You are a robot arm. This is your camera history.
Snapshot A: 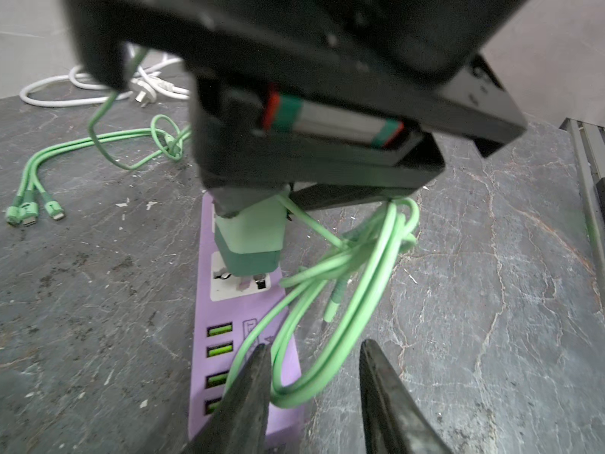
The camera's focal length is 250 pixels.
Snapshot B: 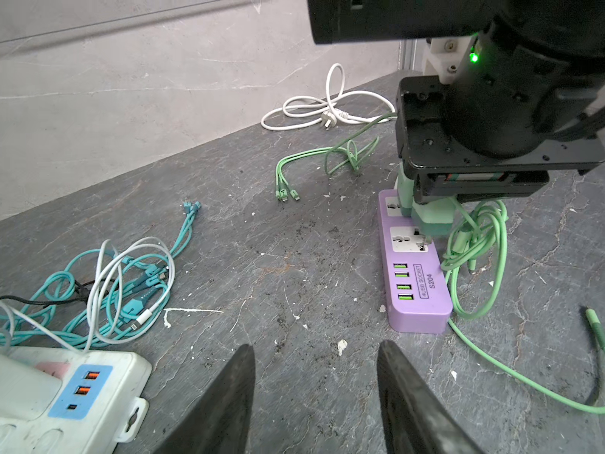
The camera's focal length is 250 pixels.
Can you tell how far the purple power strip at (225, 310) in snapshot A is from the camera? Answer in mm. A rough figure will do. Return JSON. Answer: {"result_mm": 142}
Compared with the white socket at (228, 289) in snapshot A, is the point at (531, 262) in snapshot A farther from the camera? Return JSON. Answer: {"result": true}
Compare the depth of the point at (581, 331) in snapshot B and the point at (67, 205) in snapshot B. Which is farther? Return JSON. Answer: {"result": "point at (67, 205) in snapshot B"}
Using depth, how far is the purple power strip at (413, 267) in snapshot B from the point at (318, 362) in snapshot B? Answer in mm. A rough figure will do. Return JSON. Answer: {"result_mm": 117}
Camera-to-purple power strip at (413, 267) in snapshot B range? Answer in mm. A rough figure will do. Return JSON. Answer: {"result_mm": 235}
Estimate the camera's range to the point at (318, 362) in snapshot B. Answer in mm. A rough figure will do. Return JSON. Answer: {"result_mm": 224}
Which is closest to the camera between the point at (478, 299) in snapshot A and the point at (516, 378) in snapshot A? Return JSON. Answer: {"result": "point at (516, 378) in snapshot A"}
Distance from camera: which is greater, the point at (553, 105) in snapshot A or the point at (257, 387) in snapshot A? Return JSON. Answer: {"result": "point at (553, 105) in snapshot A"}
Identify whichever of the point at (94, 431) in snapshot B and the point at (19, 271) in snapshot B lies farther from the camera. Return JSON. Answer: {"result": "point at (19, 271) in snapshot B"}
